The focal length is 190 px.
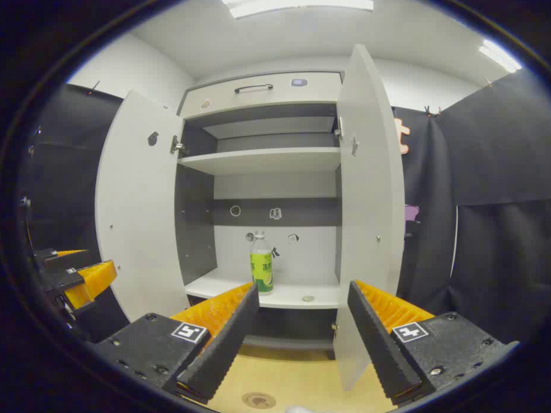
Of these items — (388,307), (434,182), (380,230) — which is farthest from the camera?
(434,182)

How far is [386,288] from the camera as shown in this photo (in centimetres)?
16.5

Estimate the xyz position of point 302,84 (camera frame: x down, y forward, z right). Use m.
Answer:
(-0.408, 0.445, 0.064)

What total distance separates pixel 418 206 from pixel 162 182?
3.874 ft

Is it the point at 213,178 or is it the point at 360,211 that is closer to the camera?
the point at 360,211

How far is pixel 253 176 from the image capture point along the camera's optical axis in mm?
712

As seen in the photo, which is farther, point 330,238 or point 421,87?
point 421,87

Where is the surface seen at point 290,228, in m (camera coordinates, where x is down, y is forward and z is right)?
(0.092, 0.682, 0.054)

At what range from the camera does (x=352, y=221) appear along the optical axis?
1.138 ft

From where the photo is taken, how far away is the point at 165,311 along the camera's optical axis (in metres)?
0.385

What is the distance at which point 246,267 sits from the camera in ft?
2.354

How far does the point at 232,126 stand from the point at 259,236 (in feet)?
1.459

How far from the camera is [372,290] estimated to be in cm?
11.2

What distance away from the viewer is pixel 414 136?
0.854 m

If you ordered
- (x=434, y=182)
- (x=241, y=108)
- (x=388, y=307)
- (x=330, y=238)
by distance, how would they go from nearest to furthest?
(x=388, y=307), (x=241, y=108), (x=330, y=238), (x=434, y=182)

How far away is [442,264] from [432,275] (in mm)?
101

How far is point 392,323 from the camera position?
6.9cm

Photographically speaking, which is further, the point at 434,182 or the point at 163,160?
the point at 434,182

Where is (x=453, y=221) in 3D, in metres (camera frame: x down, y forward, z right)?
(0.095, 0.759, 1.056)

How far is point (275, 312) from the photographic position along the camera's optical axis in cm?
67.6

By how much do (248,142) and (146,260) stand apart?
0.605 metres

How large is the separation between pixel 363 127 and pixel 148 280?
581 mm

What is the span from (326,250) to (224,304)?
23.53 inches
